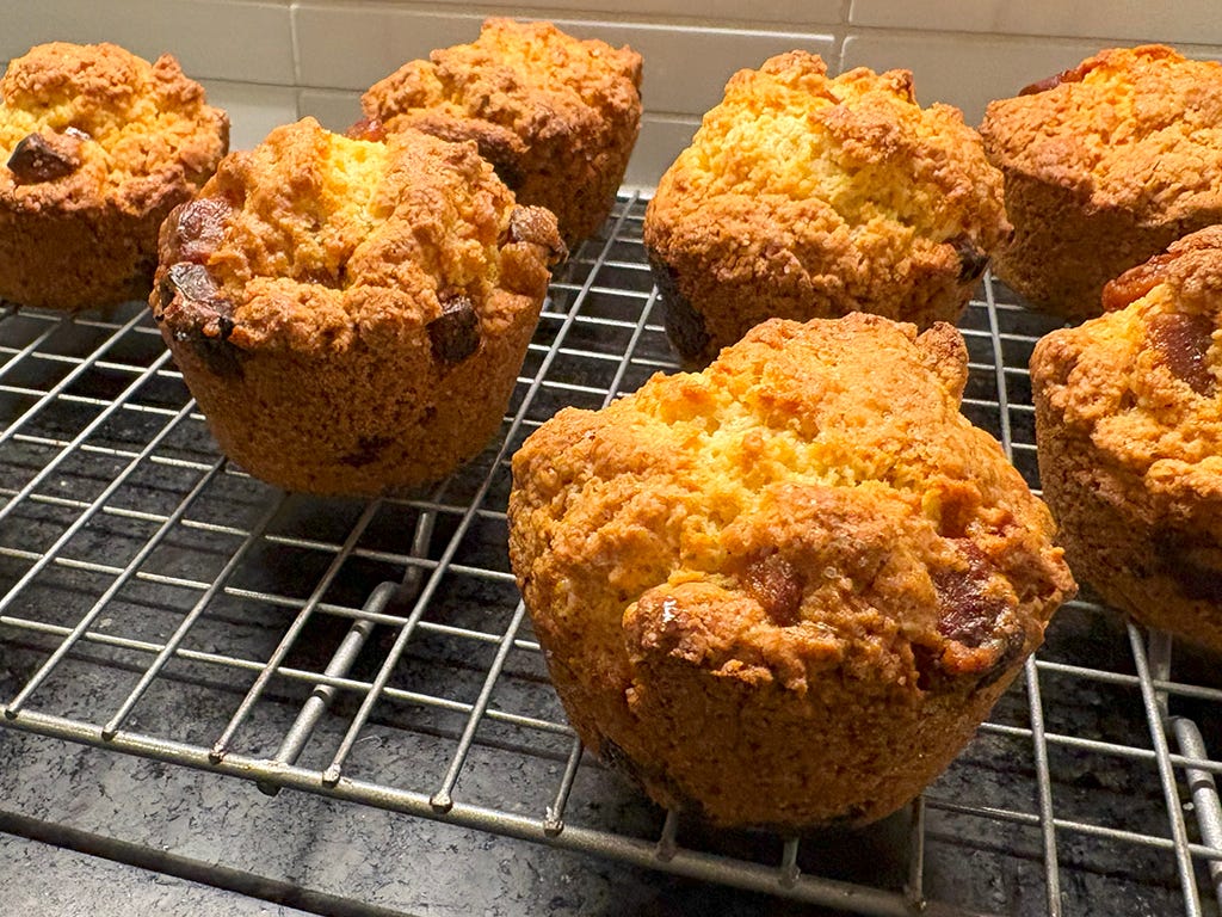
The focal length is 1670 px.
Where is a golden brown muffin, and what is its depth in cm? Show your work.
Pixel: (783, 572)
Opposite edges: (535, 621), (1048, 523)
Apparent size = sqrt((1048 - 535)^2 + (621 - 523)^2) = 522 px
Real size ≈ 7.8 cm
Depth = focal length * real size / apparent size = 1670 * 7.8 / 522 = 25.0 cm
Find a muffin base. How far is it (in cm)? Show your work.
Pixel: (353, 408)
Opposite edges: (207, 412), (507, 401)
Apparent size = sqrt((507 - 207)^2 + (412 - 401)^2) = 300 px
Real size ≈ 5.5 cm
Depth = focal length * real size / apparent size = 1670 * 5.5 / 300 = 30.6 cm
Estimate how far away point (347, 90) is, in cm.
44.6
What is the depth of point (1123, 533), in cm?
28.3
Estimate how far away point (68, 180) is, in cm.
34.4
